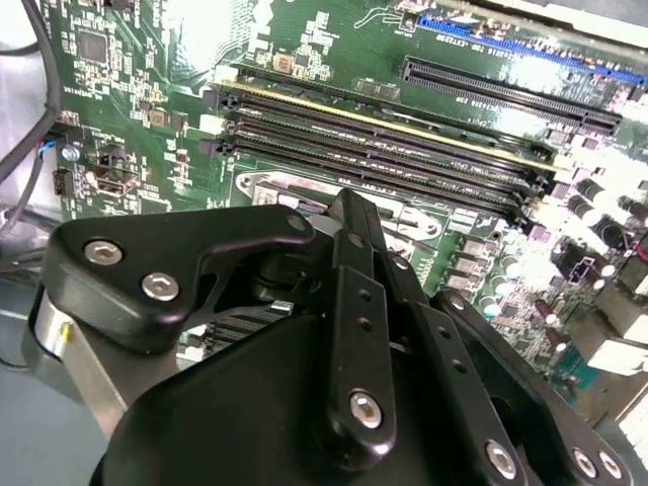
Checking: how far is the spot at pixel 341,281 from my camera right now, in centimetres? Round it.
9 cm
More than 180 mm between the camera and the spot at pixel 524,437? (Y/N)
N
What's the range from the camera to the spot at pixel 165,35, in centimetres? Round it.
17 cm
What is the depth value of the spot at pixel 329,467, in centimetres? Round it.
6 cm
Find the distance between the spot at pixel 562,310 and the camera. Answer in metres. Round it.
0.22 m
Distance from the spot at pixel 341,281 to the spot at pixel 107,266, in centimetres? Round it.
5 cm
